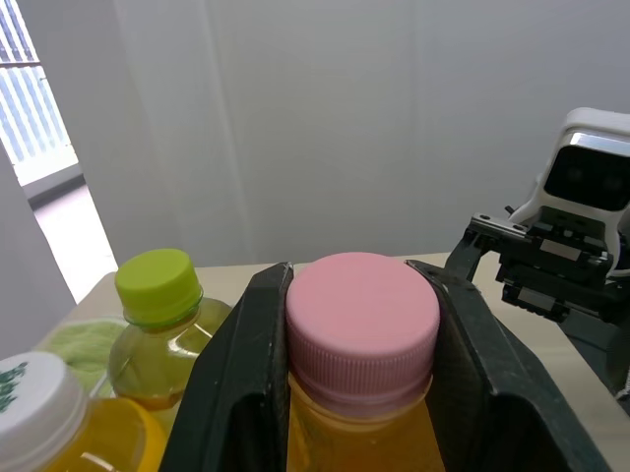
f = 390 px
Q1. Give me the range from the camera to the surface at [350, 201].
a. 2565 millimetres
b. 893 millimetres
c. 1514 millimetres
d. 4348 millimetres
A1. b

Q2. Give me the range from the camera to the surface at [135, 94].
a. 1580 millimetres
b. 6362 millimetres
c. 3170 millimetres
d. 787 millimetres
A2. d

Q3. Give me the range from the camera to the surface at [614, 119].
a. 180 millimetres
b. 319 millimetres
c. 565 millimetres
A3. a

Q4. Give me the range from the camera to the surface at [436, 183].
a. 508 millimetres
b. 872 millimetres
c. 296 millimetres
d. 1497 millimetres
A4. b

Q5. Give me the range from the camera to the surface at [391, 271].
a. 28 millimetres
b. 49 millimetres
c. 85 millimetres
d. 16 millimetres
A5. c

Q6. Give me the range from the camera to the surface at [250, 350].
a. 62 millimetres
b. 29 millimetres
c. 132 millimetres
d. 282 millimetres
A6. a

